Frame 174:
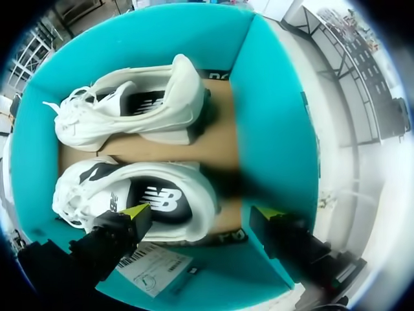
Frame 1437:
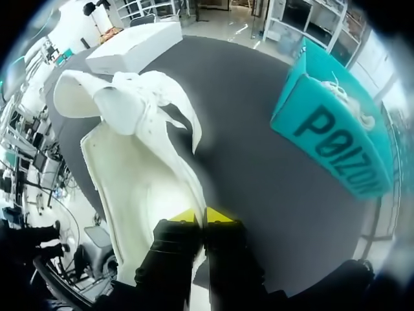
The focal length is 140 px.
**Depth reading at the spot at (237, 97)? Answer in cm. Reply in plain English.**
Along the camera's viewing axis, the spot at (237, 97) is 30.0 cm out.

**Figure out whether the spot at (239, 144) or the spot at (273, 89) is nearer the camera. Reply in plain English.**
Weighing the spot at (273, 89) against the spot at (239, 144) for camera distance, the nearer is the spot at (239, 144).

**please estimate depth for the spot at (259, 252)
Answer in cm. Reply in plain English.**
The depth of the spot at (259, 252) is 19.7 cm.

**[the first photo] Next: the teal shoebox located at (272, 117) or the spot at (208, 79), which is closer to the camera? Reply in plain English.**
Checking the teal shoebox located at (272, 117) against the spot at (208, 79), the one with less depth is the teal shoebox located at (272, 117).

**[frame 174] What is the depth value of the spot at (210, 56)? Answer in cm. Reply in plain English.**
Relative to the camera, the spot at (210, 56) sits at a depth of 16.1 cm.

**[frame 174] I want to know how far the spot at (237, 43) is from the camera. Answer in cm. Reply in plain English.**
The depth at the spot at (237, 43) is 13.2 cm.

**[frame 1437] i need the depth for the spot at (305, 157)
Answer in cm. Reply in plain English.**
The z-distance from the camera to the spot at (305, 157) is 24.5 cm.

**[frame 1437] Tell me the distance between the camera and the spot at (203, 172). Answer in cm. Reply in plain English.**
From where the picture was taken, the spot at (203, 172) is about 25.1 cm away.

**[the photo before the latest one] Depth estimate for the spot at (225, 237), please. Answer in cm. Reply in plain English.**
Measured from the camera, the spot at (225, 237) is 18.4 cm away.

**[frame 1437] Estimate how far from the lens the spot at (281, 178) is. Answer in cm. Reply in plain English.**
Looking through the camera, the spot at (281, 178) is about 23.7 cm away.

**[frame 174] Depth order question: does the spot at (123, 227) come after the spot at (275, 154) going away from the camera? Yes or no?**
no

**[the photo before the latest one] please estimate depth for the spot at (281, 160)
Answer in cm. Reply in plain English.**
The depth at the spot at (281, 160) is 10.4 cm.

